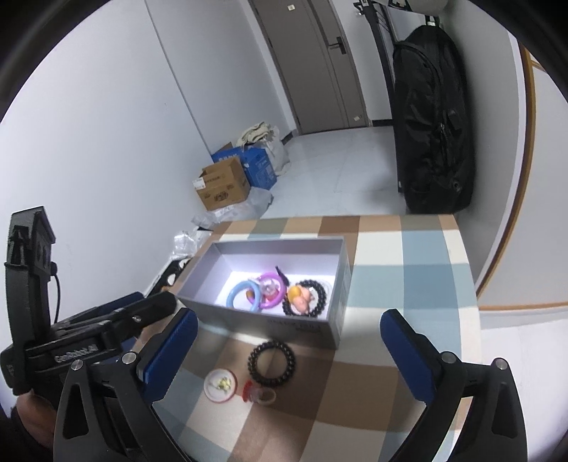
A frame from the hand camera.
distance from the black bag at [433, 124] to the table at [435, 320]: 0.336 m
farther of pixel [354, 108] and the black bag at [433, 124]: pixel [354, 108]
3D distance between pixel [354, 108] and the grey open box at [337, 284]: 2.437 m
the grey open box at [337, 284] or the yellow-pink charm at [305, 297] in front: the grey open box
